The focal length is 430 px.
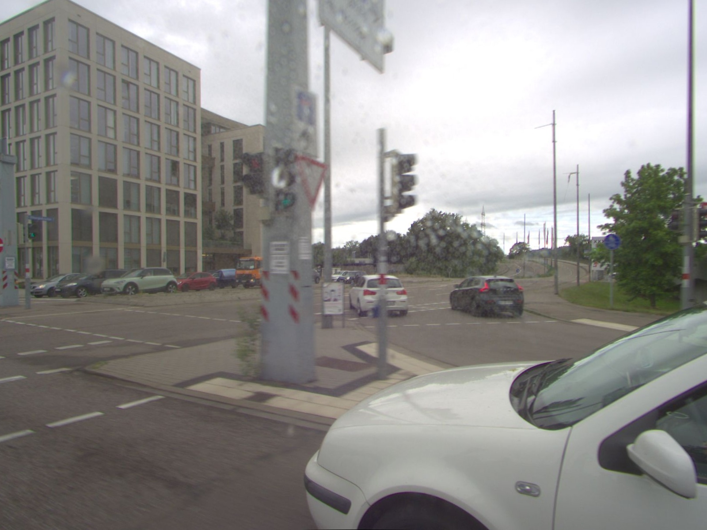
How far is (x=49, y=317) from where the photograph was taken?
13.9 m

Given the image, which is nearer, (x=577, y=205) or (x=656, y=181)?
(x=656, y=181)

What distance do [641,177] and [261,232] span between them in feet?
171

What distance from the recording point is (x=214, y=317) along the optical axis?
1457 cm

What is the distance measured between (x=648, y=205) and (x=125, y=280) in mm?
29040

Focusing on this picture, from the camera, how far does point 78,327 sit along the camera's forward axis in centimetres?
1173

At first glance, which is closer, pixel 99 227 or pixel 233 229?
pixel 99 227

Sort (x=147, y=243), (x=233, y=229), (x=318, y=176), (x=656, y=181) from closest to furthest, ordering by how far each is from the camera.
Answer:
(x=318, y=176), (x=656, y=181), (x=147, y=243), (x=233, y=229)

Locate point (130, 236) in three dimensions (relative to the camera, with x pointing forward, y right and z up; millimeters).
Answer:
(48400, -24832, 3025)

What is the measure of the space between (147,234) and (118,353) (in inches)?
1802

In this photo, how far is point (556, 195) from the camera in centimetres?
2818

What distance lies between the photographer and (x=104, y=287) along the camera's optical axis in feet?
77.0

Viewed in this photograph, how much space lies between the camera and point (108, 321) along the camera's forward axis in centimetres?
1310

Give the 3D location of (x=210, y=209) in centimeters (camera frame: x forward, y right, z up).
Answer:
(7062, -2330, 870)

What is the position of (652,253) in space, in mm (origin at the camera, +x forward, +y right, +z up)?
(24728, 17078, 625)

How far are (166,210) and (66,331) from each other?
146ft

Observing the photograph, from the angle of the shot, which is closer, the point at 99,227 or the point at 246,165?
the point at 246,165

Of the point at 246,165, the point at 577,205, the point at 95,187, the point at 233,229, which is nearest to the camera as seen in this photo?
the point at 246,165

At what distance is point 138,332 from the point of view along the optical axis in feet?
36.2

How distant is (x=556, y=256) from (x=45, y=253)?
152 ft

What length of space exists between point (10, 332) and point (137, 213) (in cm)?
4176

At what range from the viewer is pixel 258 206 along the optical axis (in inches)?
2659

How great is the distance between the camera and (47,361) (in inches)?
300
